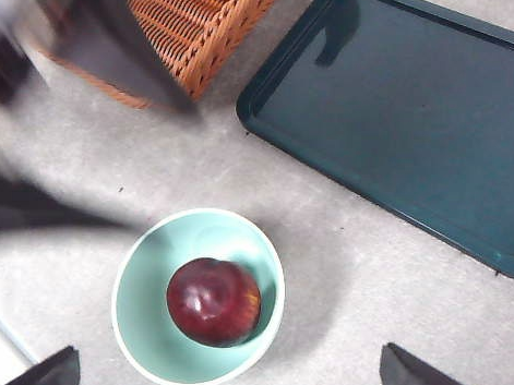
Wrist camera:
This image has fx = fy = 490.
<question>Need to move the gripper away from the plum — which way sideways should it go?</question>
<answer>Right.</answer>
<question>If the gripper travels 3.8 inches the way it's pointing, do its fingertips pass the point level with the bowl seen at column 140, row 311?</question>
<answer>No.</answer>
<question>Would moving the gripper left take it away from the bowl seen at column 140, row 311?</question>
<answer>No.</answer>
